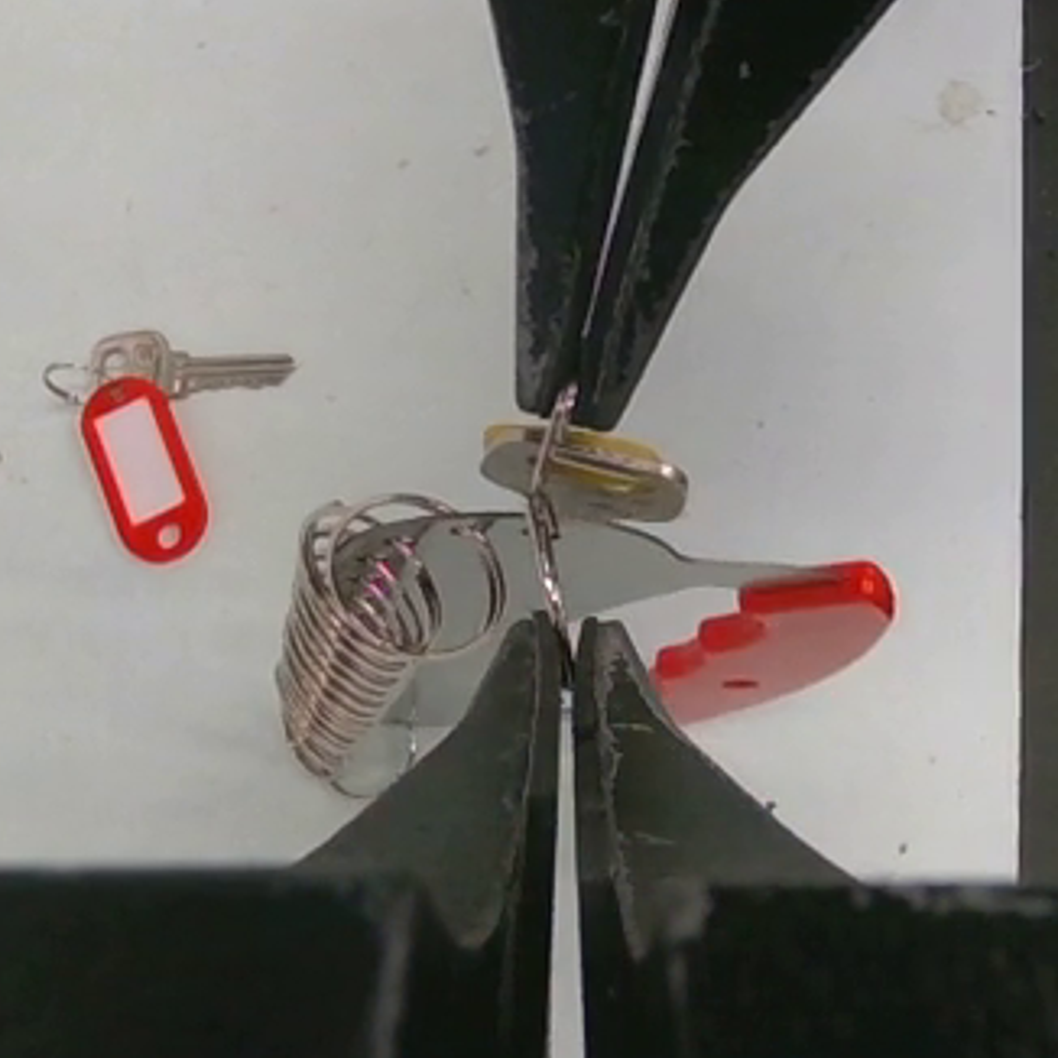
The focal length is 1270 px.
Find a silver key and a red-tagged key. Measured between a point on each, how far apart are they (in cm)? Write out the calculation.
Silver key: at (141, 355), depth: about 31.7 cm
Red-tagged key: at (150, 481), depth: about 30.4 cm
Difference across the image: about 3.3 cm
Depth difference = 31.7 - 30.4 = 1.3 cm
Total distance = sqrt(difference across the image^2 + depth difference^2) = sqrt(3.3^2 + 1.3^2) = 3.5 cm
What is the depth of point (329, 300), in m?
0.319
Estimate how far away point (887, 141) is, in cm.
31.6
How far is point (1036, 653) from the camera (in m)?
0.278
